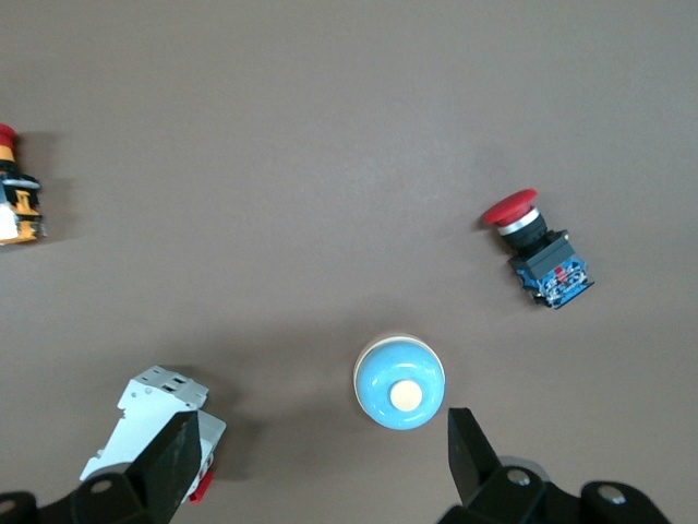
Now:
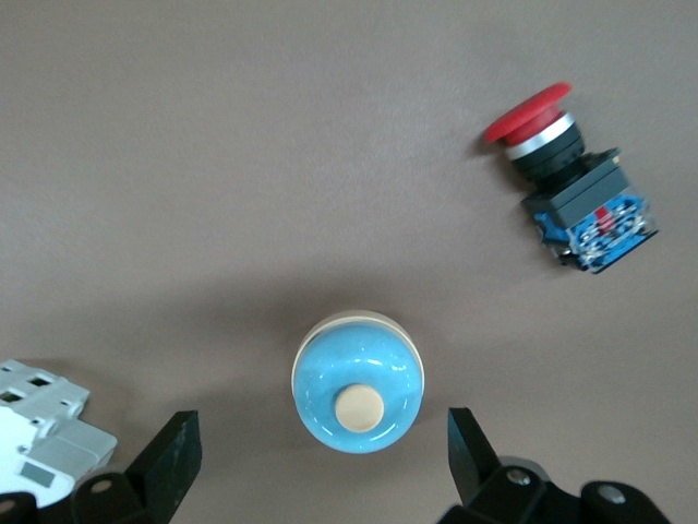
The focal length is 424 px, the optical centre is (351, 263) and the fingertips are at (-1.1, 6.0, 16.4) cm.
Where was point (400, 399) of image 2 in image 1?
[431, 389]
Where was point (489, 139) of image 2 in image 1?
[486, 222]
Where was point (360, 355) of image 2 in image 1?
[404, 362]
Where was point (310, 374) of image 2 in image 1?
[370, 375]
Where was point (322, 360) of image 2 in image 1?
[378, 365]
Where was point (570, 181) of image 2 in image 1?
[539, 250]
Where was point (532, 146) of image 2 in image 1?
[514, 228]
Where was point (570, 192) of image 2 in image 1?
[539, 257]
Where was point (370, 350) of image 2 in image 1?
[410, 359]
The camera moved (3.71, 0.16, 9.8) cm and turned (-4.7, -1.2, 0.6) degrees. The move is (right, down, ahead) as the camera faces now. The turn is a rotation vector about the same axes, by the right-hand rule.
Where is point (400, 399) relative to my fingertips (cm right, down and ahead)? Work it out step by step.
In image 1: (431, 389)
Lens distortion: small
Corrected for the turn = (431, 389) rotated by (4.7, 1.2, -0.6) degrees = (440, 352)
Shift in y = 352 - 399 = -47 px
Pixels from centre = 352 - 263 = 89 px
Depth = (focal length * move down - pixels from centre * move ahead) / shift = (424 * 0.16 - 89 * 9.8) / (-47) = (67.84 - 872.2) / (-47) = -804.36 / (-47) = 17.1 cm
Right of the camera = (x - centre x) * depth / focal length = (400 - 351) * 17.1 / 424 = 2.0 cm
Down from the camera = (y - centre y) * depth / focal length = (399 - 263) * 17.1 / 424 = 5.5 cm
From the fingertips = (right, down, depth) - fingertips = (2.0, 5.5, 17.1) - (-1.1, 6.0, 16.4) = (3.1, -0.5, 0.7) cm
Is that point where the fingertips would close? maybe
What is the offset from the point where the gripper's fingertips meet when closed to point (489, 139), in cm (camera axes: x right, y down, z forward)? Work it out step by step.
In image 1: (486, 222)
Lens distortion: small
Corrected for the turn = (486, 222) rotated by (4.7, 1.2, -0.6) degrees = (497, 185)
Shift in y = 185 - 139 = 46 px
Pixels from centre = 185 - 263 = -78 px
Depth = (focal length * move down - pixels from centre * move ahead) / shift = (424 * 0.16 - (-78) * 9.8) / 46 = (67.84 - (-764.4)) / 46 = 832.24 / 46 = 18.1 cm
Right of the camera = (x - centre x) * depth / focal length = (489 - 351) * 18.1 / 424 = 5.9 cm
Down from the camera = (y - centre y) * depth / focal length = (139 - 263) * 18.1 / 424 = -5.3 cm
From the fingertips = (right, down, depth) - fingertips = (5.9, -5.3, 18.1) - (-1.1, 6.0, 16.4) = (7.0, -11.3, 1.7) cm
Is that point where the fingertips would close? no
